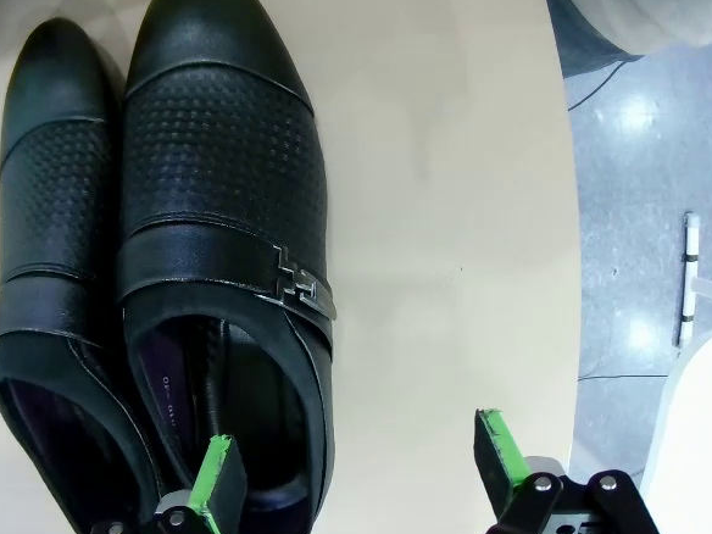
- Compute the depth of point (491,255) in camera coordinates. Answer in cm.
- 24.0 cm.
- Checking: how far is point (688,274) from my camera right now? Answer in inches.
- 48.7 in.
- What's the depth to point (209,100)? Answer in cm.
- 16.6 cm.
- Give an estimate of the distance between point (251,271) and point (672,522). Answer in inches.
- 19.0 in.
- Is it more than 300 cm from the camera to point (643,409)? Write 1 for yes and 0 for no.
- 0
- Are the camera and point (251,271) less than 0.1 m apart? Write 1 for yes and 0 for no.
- 0
